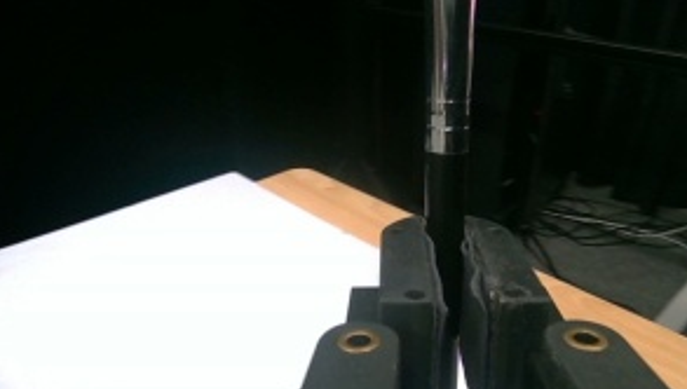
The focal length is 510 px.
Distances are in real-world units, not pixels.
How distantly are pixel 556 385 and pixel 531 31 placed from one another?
45.18 inches

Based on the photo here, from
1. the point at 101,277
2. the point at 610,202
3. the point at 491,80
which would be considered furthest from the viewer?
the point at 610,202

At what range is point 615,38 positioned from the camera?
164.6cm

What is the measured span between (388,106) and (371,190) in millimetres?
282

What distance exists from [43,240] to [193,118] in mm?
722

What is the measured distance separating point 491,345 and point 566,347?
12 mm

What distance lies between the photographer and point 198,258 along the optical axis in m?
0.476

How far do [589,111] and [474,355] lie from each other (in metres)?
1.943

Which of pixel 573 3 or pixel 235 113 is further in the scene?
pixel 573 3

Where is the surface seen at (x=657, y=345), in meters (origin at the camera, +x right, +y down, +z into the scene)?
(0.248, 0.119, 0.371)

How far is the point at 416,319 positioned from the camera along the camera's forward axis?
0.073m

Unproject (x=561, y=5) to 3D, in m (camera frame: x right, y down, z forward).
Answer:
(0.657, -0.568, 1.503)

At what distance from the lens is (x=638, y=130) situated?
5.706ft

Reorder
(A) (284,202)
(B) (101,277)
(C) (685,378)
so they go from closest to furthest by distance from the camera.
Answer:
(C) (685,378)
(B) (101,277)
(A) (284,202)

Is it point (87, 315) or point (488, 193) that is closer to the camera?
point (87, 315)

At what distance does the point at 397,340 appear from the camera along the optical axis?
0.223ft

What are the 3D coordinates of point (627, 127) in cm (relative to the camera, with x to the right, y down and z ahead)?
(103.5, -24.6, 177.4)

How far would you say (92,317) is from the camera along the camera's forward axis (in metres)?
0.405

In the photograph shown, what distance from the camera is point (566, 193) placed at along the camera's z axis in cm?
195.8

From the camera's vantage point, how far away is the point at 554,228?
1795mm

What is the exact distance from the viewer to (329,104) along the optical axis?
1532 mm

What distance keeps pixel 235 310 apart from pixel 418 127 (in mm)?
1195

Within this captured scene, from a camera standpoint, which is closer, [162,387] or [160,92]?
[162,387]
